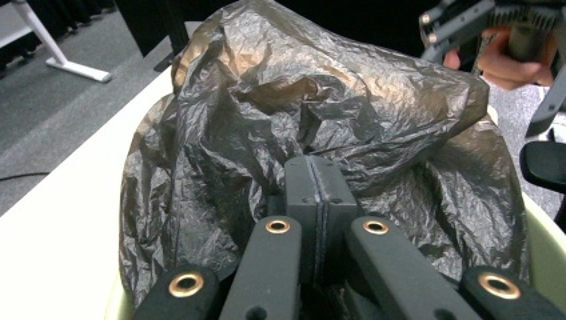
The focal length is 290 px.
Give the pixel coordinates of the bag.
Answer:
(321,108)

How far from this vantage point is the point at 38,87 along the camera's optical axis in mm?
1684

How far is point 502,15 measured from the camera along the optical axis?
0.209m

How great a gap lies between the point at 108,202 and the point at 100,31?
2.216 m

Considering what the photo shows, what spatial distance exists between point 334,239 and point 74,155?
0.498 metres

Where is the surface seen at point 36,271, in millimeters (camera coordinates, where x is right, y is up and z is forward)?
(-288, -132, 337)

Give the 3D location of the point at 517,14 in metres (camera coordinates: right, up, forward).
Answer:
(0.171, 0.105, 0.208)

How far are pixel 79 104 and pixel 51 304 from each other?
158.0cm

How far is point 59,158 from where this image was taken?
1.328 m

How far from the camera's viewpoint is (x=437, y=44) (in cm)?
21.4

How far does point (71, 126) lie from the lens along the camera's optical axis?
1456mm

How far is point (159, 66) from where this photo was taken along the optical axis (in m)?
1.741

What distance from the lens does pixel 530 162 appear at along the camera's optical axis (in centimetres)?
42.4

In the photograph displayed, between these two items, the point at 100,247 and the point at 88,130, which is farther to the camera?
the point at 88,130

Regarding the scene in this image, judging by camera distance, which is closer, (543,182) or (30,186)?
(543,182)

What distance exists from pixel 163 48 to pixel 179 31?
0.352 m

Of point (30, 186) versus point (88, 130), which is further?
point (88, 130)

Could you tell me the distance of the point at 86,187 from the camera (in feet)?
1.340
